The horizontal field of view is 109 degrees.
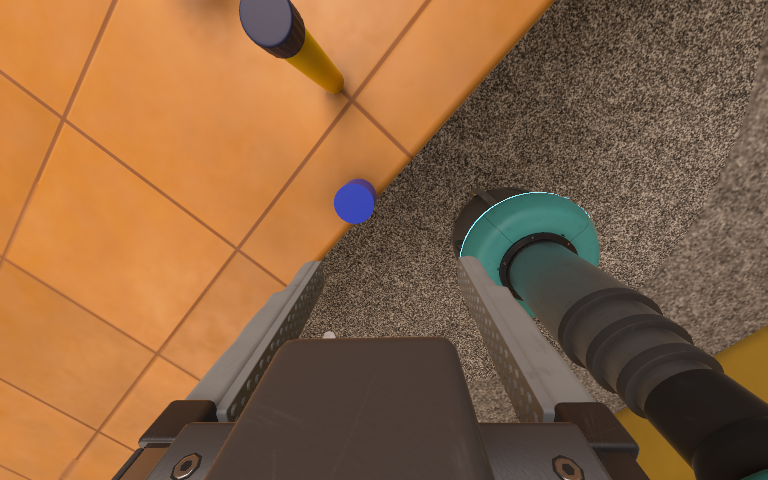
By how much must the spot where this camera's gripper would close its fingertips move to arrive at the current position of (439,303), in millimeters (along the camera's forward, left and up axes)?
(1041, -239, -259)

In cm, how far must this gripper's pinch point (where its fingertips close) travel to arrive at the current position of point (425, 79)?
20.6

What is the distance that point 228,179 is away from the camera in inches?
12.17

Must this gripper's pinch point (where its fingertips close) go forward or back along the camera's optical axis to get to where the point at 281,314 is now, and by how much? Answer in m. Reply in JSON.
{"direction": "back", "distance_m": 0.053}

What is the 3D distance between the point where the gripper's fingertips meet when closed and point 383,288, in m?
1.045

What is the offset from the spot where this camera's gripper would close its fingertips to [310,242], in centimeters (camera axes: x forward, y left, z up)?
(16.3, 9.1, 1.6)

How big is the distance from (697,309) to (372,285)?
137.9 cm

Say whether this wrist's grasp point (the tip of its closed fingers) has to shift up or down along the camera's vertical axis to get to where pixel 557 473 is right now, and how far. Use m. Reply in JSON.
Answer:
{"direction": "down", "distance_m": 0.020}

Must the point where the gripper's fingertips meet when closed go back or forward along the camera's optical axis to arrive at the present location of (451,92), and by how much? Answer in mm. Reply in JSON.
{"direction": "forward", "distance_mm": 104}

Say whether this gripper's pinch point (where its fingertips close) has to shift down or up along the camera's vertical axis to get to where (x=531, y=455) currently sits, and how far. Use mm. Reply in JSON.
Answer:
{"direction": "down", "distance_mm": 19}

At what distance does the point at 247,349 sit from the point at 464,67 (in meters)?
0.292

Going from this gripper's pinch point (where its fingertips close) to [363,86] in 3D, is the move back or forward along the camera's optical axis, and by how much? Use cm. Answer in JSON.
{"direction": "forward", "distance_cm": 10.6}

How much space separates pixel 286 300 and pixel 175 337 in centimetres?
37.7

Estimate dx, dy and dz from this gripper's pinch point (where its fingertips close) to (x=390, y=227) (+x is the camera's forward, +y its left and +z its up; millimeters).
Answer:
(935, -23, 69)

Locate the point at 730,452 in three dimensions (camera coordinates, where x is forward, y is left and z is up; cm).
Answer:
(25.5, -32.0, -19.6)

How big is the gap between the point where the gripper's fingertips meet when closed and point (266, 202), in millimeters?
212

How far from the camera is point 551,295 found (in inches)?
20.42

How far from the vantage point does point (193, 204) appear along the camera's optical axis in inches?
12.62

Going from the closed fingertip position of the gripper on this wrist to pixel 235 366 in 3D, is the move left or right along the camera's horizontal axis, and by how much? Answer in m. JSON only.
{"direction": "left", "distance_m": 0.050}

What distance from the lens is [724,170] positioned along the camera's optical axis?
3.224 ft
